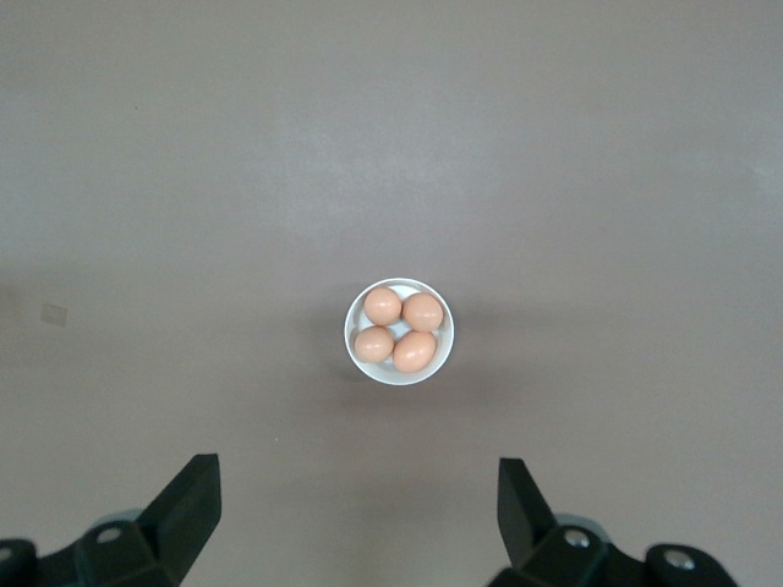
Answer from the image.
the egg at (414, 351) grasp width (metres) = 0.045
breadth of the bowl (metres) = 0.123
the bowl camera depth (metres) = 0.531
